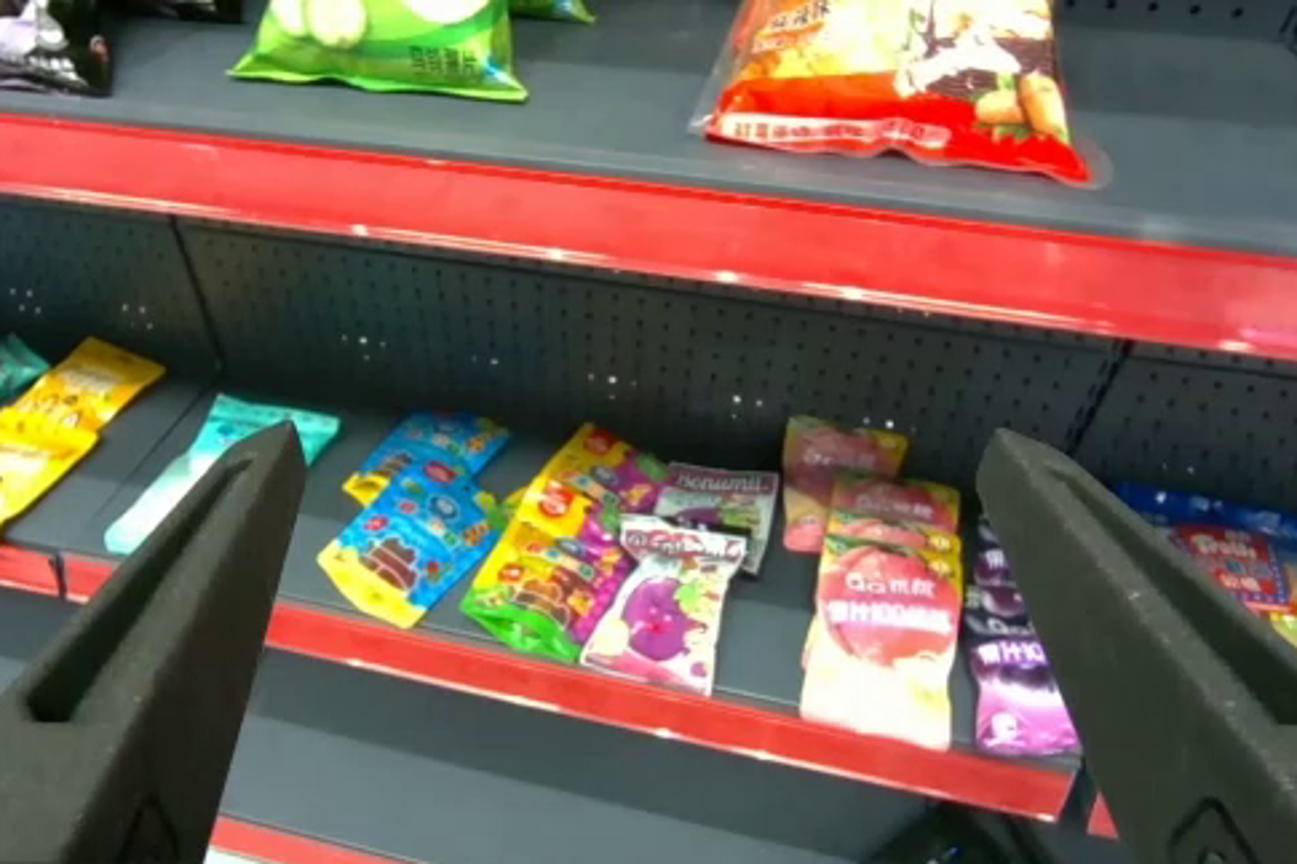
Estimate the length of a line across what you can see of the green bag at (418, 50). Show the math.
Real size ≈ 14.2 cm
Opposite edges: (252, 50), (509, 50)
Size in the image = 509 - 252 = 257 px
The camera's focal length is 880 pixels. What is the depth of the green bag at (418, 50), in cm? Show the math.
Depth = focal length * real size / size in the image = 880 * 14.2 / 257 = 48.6 cm
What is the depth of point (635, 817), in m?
0.965
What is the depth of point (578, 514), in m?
0.765
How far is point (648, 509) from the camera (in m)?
0.774
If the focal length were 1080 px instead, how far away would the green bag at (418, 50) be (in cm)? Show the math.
Depth = focal length * real size / size in the image = 1080 * 14.2 / 257 = 59.7 cm
